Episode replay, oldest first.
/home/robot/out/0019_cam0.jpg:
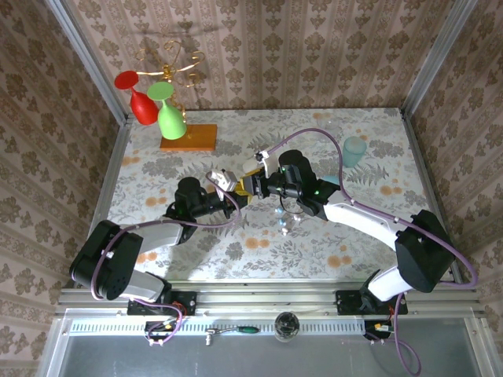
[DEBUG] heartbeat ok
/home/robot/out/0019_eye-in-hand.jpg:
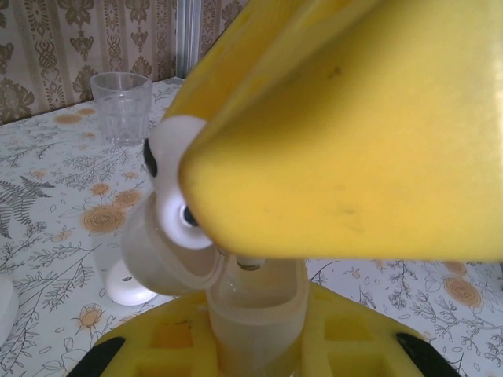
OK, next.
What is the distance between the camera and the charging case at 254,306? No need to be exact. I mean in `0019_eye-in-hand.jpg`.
about 6 centimetres
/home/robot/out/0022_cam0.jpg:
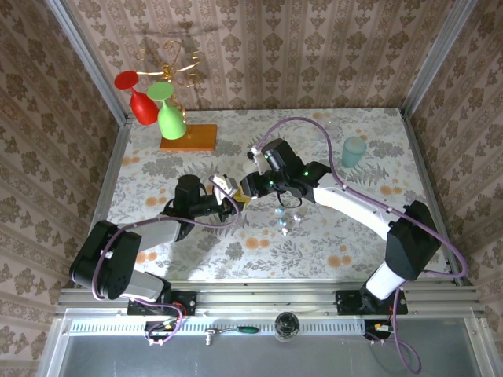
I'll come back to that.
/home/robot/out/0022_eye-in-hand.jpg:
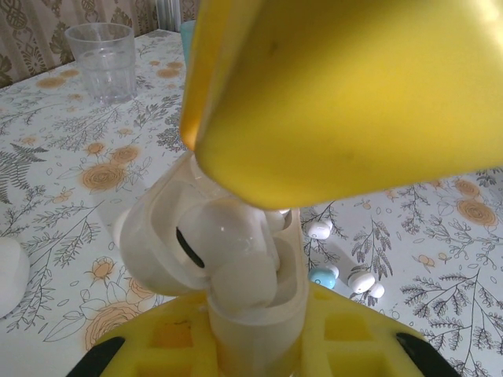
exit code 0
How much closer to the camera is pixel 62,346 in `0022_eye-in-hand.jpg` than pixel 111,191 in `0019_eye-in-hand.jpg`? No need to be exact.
18 centimetres
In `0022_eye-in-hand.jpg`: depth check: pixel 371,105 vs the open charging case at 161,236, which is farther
the open charging case at 161,236
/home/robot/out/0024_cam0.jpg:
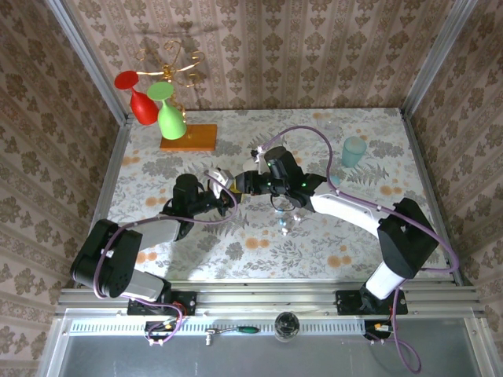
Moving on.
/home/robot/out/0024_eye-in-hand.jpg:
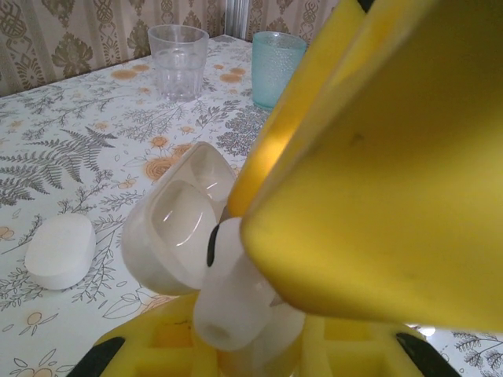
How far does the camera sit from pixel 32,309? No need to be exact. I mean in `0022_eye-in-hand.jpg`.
about 21 centimetres
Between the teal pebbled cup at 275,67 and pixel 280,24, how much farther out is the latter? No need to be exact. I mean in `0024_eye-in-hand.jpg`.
about 30 centimetres
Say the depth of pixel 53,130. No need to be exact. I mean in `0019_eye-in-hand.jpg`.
about 47 centimetres
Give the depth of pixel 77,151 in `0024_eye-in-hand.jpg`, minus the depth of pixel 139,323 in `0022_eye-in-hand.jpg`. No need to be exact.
28 centimetres
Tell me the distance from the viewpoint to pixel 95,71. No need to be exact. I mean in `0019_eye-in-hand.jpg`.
about 58 centimetres
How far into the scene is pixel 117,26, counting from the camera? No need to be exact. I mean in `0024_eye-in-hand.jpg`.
about 53 centimetres
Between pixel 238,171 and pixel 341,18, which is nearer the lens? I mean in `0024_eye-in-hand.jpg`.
pixel 341,18
